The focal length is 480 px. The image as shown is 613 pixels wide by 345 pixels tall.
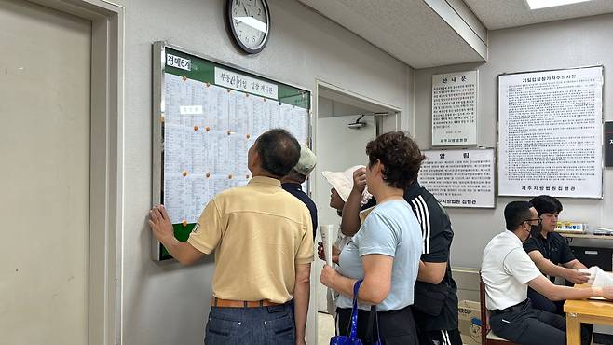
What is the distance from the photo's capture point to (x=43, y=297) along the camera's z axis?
5.11ft

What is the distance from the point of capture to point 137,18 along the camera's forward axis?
1.73 metres

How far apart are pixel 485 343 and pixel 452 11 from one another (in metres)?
2.08

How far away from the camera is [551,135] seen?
3.84 meters

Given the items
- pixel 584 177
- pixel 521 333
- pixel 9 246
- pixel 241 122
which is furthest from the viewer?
pixel 584 177

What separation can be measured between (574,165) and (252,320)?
3203mm

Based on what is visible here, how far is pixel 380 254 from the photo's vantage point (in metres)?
1.50

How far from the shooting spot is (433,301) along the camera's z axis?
6.03ft

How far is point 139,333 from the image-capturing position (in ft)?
5.73

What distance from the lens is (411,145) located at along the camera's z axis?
5.47 feet

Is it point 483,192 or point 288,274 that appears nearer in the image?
point 288,274

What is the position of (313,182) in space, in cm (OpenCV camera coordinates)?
(4, 6, 293)

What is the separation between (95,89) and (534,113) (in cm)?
344

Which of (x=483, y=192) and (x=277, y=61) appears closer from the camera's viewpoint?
(x=277, y=61)

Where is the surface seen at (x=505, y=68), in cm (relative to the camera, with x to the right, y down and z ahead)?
(168, -88, 404)

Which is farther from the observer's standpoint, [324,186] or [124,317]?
[324,186]

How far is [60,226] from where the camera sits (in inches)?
63.1

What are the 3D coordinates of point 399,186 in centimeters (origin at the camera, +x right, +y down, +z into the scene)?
(33, 5, 168)

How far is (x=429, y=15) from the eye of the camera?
2895 mm

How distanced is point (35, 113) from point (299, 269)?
1.02 m

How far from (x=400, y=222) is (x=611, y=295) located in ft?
5.24

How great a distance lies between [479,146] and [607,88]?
1.04m

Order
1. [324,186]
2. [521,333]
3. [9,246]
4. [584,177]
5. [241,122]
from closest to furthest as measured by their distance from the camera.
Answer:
[9,246] < [241,122] < [521,333] < [584,177] < [324,186]
